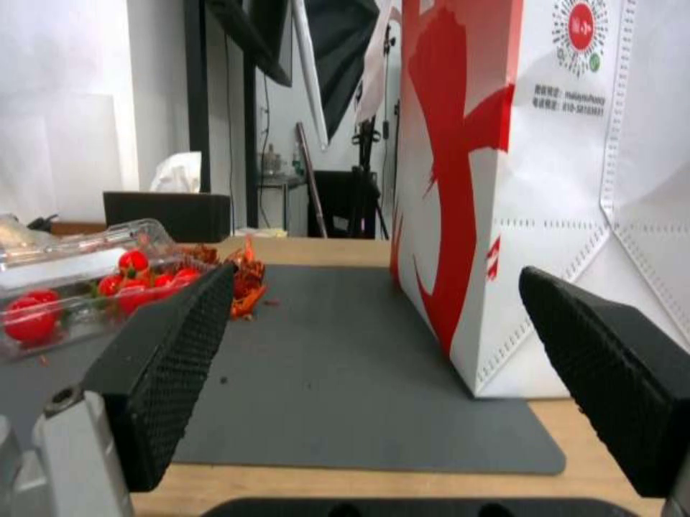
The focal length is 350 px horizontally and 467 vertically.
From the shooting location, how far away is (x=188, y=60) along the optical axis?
2.948ft

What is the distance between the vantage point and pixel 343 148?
9.488 feet

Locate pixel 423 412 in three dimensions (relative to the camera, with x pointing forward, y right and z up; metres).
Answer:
(0.228, 0.051, -0.077)

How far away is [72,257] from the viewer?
1.421 feet

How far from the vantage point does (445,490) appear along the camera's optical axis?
0.17 metres

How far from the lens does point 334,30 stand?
4.330ft

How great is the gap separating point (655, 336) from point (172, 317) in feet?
0.39

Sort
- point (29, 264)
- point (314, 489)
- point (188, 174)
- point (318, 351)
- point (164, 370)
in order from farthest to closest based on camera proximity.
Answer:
point (188, 174), point (29, 264), point (318, 351), point (314, 489), point (164, 370)

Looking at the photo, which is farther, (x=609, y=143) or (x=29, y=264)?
(x=29, y=264)

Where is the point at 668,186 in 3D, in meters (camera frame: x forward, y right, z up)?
(0.237, 0.223, 0.037)

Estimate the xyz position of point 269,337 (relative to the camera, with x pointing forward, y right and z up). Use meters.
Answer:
(0.328, -0.073, -0.056)

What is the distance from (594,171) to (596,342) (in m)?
0.19

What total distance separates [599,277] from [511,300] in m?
0.07

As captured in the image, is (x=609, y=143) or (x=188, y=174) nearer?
(x=609, y=143)

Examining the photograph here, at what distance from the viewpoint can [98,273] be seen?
0.39m

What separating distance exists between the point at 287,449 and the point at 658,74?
29.7 centimetres

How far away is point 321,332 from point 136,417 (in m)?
0.28

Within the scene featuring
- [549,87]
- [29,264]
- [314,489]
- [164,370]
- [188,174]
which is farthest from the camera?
[188,174]

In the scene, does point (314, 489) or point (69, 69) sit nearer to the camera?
point (314, 489)

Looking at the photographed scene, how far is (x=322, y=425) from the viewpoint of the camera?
8.53 inches

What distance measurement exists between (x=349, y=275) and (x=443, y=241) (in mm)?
250

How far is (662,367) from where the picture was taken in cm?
7.4

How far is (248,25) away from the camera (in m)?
0.98
